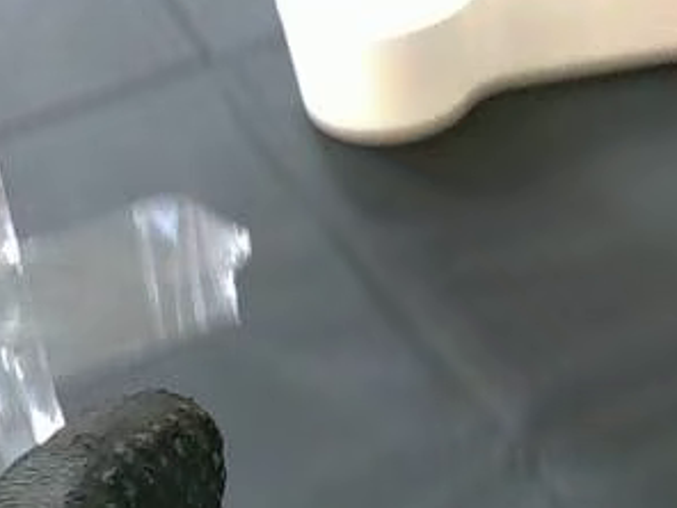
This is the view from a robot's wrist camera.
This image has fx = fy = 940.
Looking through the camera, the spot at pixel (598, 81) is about 25.4 centimeters away.
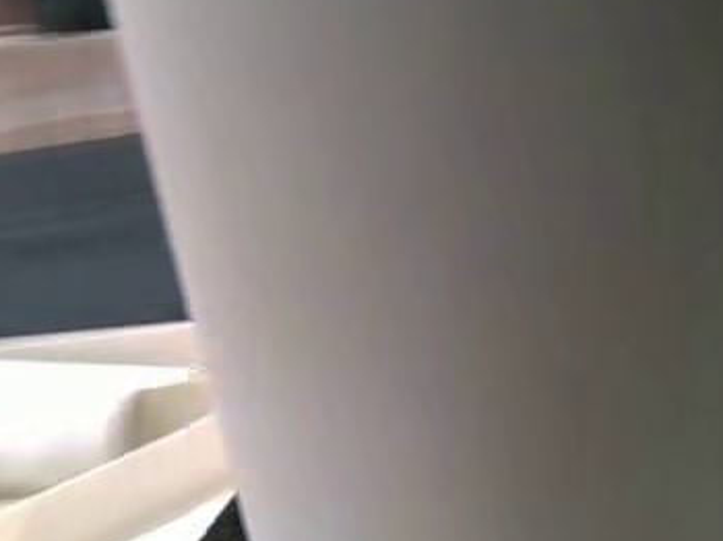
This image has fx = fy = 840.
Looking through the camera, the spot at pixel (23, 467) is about 31.0 centimeters away.
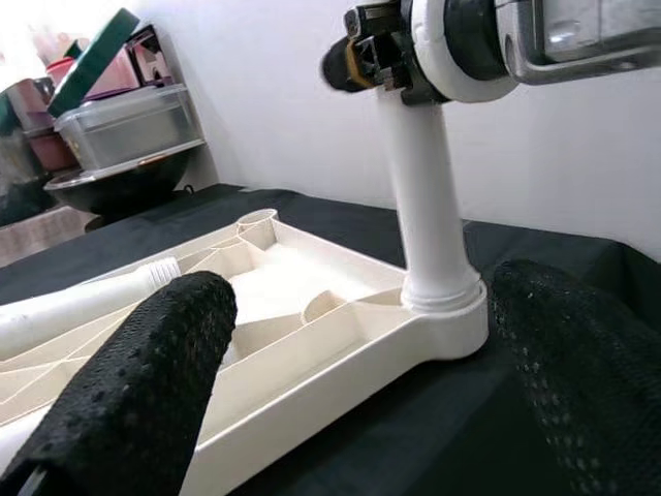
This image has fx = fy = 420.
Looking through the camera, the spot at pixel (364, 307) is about 30.4 centimeters away.
